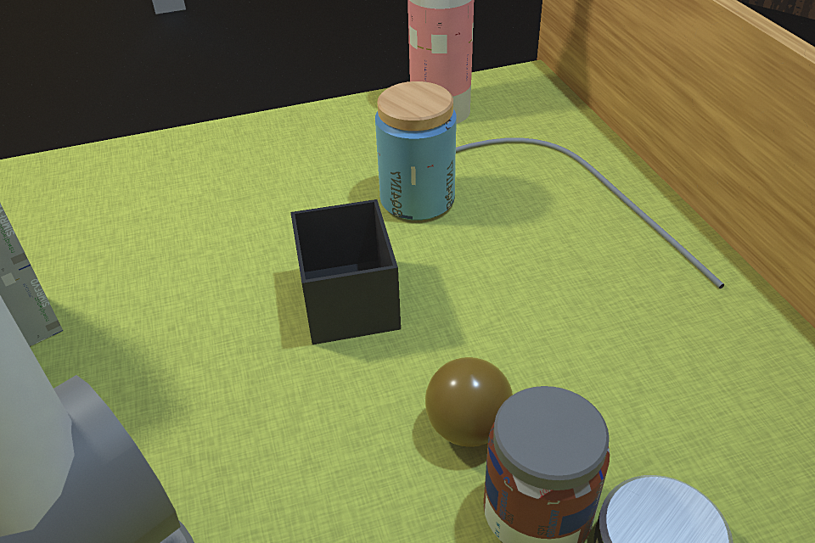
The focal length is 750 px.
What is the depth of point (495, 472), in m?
0.48
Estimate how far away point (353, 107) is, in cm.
96.9
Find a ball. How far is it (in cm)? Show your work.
Location: (466, 400)
Edge pixels: (445, 438), (485, 360)
Span in the image = sqrt((485 - 445)**2 + (438 - 360)**2) = 88 px
Actual span ~ 6.4 cm
Distance = focal length * actual span / span in the image = 750 * 6.4 / 88 = 54.5 cm
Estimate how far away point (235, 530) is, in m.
0.53
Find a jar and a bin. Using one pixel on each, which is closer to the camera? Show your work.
Jar: pixel (545, 467), depth ~ 45.1 cm
Bin: pixel (341, 252), depth ~ 72.4 cm
Depths: 45.1 < 72.4
Closer to the camera: jar
